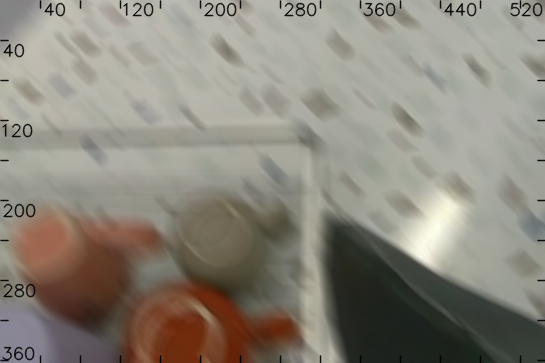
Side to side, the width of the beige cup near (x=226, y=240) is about 2.7 inches.
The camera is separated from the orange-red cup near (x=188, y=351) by 16.7 inches.
